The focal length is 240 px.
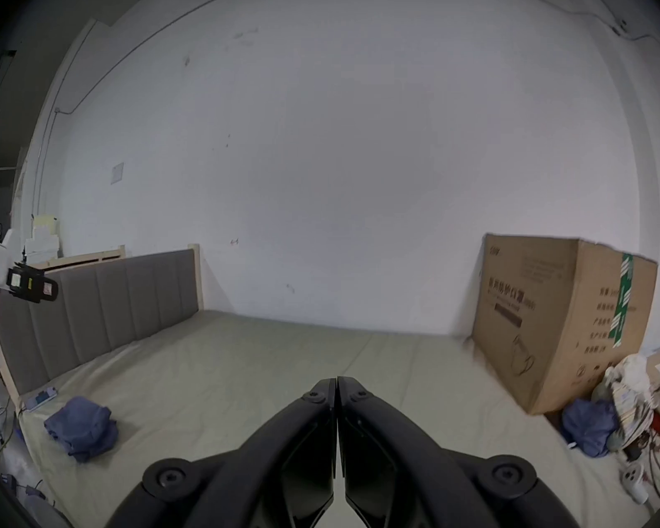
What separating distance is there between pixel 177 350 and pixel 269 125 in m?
1.147

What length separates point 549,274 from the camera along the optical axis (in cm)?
46.2

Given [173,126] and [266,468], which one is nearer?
[266,468]

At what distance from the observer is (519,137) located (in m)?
0.822

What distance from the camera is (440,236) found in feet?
3.255

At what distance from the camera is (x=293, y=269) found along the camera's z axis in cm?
115.8

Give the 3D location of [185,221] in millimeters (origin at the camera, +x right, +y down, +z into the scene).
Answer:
(-888, -272, 1272)

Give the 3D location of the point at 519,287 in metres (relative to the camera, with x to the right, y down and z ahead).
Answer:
(0.636, 0.071, 0.623)

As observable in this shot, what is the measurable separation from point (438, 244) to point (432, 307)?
0.977 feet

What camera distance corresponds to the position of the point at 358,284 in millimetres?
1098

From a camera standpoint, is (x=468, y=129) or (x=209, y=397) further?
(x=468, y=129)

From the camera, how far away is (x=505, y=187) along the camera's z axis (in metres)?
0.886

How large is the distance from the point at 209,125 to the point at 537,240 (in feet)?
5.532

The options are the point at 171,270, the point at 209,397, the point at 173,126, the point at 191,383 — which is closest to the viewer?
the point at 209,397

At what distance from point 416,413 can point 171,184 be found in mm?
1731

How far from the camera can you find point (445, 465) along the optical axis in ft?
0.134

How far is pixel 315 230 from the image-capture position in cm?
111.2

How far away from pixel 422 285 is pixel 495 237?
0.402m

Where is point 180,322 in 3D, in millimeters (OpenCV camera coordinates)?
(-803, 297, 1078)

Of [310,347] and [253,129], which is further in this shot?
[253,129]

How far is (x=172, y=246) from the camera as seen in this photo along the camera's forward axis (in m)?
1.320

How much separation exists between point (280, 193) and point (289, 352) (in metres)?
0.746

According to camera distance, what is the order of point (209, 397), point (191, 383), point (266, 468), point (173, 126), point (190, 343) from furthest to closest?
point (173, 126) → point (190, 343) → point (191, 383) → point (209, 397) → point (266, 468)
